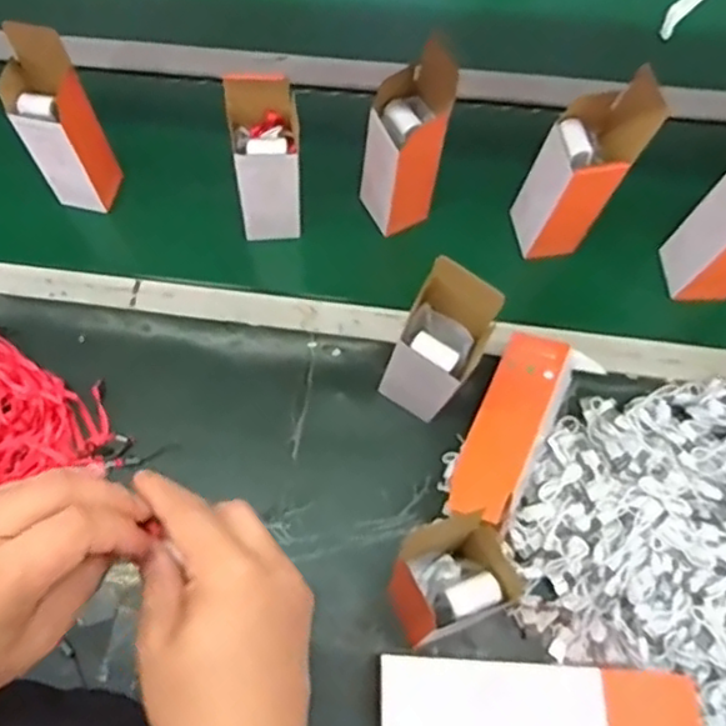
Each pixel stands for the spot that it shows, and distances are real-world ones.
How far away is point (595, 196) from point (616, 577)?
356mm

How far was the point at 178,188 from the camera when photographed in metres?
1.06

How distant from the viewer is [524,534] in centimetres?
74.2

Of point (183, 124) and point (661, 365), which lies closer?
point (661, 365)

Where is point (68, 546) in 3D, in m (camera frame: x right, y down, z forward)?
(-0.131, 0.081, 0.325)

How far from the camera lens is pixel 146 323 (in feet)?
2.64

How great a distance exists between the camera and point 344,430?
79.4 centimetres

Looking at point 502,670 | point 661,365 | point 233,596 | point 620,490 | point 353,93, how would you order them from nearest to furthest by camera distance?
point 233,596, point 502,670, point 620,490, point 661,365, point 353,93

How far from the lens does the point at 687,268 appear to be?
32.49 inches

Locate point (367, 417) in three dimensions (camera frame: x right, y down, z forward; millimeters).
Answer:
(3, 56, 800)

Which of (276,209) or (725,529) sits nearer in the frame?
(725,529)

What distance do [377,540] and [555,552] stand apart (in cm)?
16.3

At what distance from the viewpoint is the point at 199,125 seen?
1.01m

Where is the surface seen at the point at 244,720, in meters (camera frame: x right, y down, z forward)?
(-0.051, 0.149, 0.325)

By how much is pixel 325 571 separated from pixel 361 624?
56 mm

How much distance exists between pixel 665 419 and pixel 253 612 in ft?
1.90

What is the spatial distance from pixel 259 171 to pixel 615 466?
1.488ft

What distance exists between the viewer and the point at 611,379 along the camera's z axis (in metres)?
0.82

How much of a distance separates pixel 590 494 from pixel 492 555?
0.20 m

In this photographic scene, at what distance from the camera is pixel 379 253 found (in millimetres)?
907

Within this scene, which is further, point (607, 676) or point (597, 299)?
point (597, 299)

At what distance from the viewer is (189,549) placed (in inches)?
13.85

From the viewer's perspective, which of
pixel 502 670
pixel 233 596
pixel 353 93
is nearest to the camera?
pixel 233 596
